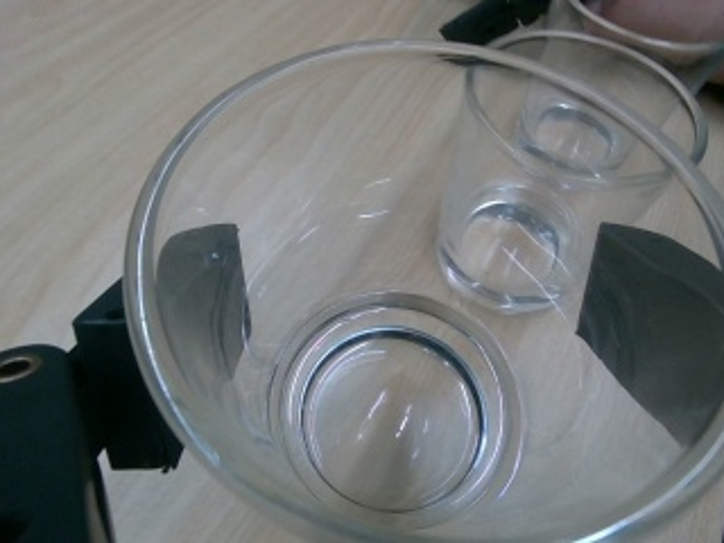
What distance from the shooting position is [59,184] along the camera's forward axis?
9.03 inches

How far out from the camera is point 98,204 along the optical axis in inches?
8.80

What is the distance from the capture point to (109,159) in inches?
9.42

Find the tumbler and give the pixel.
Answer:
(403, 340)

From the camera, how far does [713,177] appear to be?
25.2 centimetres

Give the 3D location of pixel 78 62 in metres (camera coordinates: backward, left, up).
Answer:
(-0.280, 0.159, 0.118)

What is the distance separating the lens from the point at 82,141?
0.805 feet

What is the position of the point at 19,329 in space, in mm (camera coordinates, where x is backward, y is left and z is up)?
(-188, 129, -22)

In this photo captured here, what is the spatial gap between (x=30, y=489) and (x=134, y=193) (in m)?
0.198

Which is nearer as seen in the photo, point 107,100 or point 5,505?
point 5,505

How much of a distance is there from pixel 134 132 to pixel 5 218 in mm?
70

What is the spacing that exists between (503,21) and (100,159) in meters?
0.222

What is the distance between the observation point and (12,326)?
0.189m

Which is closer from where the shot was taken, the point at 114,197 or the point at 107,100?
the point at 114,197

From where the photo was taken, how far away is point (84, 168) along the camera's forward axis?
0.235m

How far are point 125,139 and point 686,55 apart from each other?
24.7 cm

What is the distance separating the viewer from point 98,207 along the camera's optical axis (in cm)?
22.2

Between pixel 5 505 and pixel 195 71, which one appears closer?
pixel 5 505
